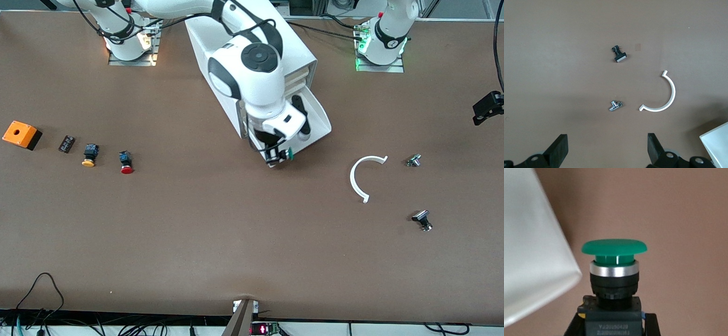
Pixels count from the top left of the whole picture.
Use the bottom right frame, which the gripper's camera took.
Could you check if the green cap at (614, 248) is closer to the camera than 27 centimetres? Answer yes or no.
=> Yes
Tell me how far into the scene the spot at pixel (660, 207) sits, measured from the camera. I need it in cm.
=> Depth: 39.0 centimetres.
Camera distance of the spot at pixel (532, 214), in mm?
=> Close to 291 millimetres.
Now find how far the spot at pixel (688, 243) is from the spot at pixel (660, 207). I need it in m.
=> approx 0.077 metres
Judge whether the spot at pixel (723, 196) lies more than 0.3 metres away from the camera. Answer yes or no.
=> Yes
